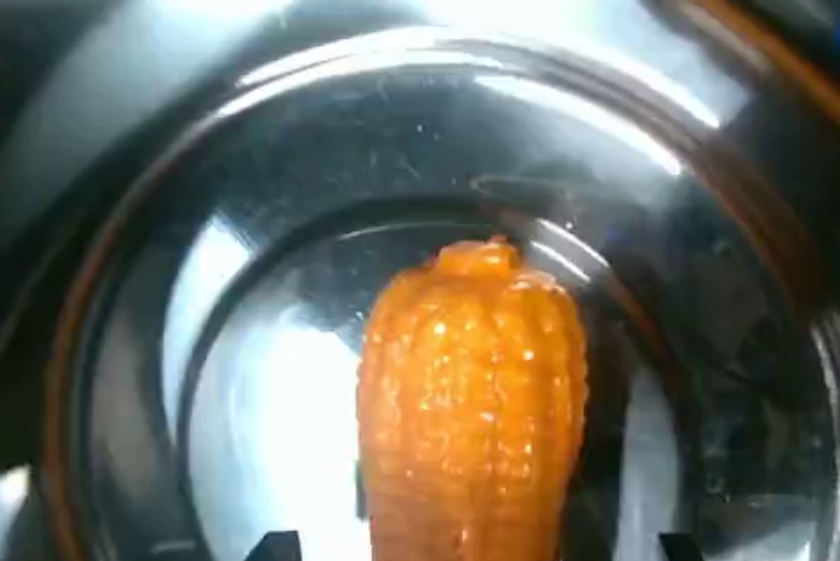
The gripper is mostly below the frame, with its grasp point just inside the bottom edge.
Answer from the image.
For the fingertips to meet the corn, what sideways, vertical and forward/back shift is required? 0.0 cm left, 3.7 cm up and 3.1 cm back
